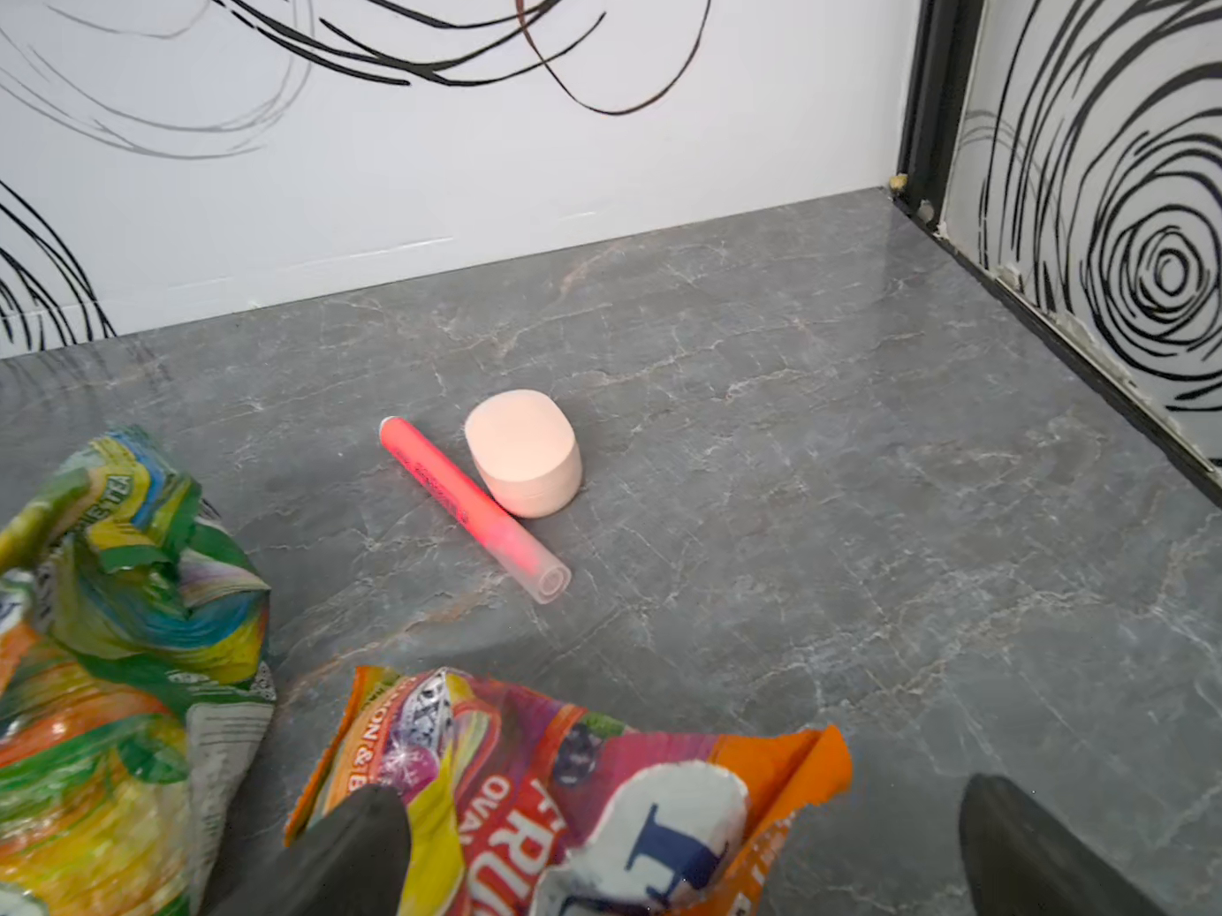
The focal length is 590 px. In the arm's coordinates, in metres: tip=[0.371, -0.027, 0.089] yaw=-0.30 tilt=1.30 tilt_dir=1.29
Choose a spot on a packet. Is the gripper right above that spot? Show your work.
Packet: at (90, 699)
Going straight down, the gripper lands at: (695, 866)
Offset right in the picture ≈ -0.148 m
Offset up in the picture ≈ 0.035 m
Picture right, in the arm's axes = (cos(yaw), sin(yaw)) = (cos(-0.30), sin(-0.30)) = (0.955, -0.296)
Picture up, in the arm's axes = (-sin(yaw), cos(yaw)) = (0.296, 0.955)
Move = offset right × picture right + offset up × picture up = -0.148 × (0.955, -0.296) + 0.035 × (0.296, 0.955) = (-0.131, 0.077) m
Goal = tip + move = (0.371, -0.027) + (-0.131, 0.077) = (0.240, 0.050) m
Distance to move = √((-0.131)² + 0.077²) = 0.152 m
Lined up (within 0.02 m)? 0.152 ≥ 0.02, so no
